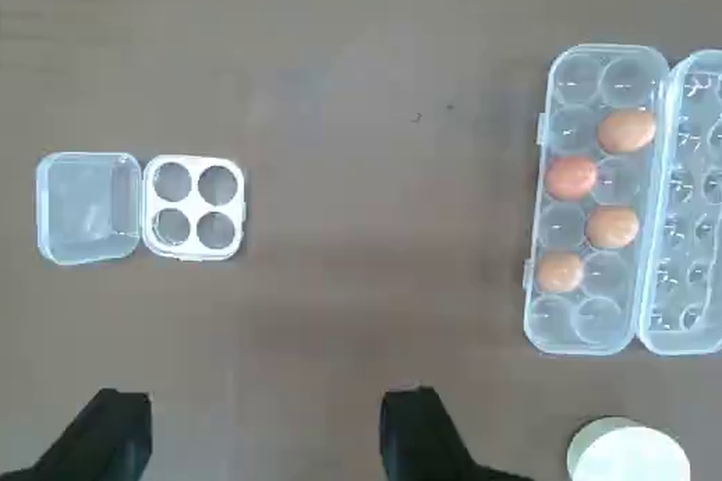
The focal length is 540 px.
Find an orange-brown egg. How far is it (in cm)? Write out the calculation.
Position in the image: (613, 225)
Edges: (612, 207), (612, 248)
Size in pixels = 248 - 207 = 41 px
Real size ≈ 4.1 cm
Distance from the camera = focal length * real size / size in pixels = 540 * 4.1 / 41 = 54.0 cm
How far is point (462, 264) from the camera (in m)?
0.572
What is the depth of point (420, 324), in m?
0.584
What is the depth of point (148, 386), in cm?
60.9
